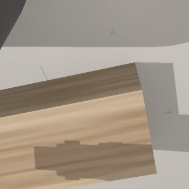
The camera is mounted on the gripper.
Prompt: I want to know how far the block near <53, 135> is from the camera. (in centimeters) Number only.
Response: 13.1

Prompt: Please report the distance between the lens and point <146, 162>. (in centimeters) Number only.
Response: 13.9

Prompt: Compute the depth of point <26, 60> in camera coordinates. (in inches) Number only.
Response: 5.5

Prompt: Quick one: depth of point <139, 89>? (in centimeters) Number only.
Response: 12.2

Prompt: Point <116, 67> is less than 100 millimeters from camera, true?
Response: No.

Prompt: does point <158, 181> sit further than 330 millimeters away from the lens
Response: No.

